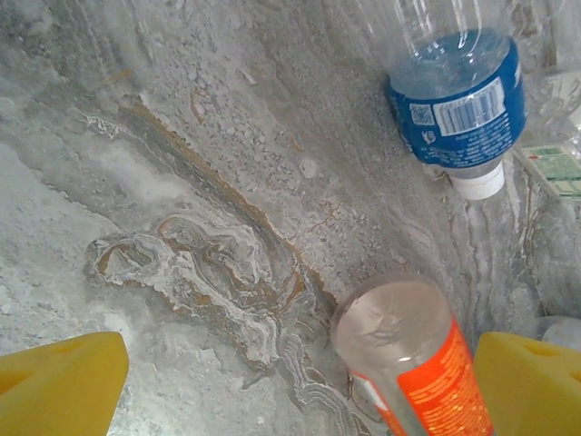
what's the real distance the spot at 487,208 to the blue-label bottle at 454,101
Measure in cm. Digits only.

13

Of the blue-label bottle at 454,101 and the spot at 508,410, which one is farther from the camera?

blue-label bottle at 454,101

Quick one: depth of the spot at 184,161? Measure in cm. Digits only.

16

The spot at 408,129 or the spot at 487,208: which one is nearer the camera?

spot at 408,129

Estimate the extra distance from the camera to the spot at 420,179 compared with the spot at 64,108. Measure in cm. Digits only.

9

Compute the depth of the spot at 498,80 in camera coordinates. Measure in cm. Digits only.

16

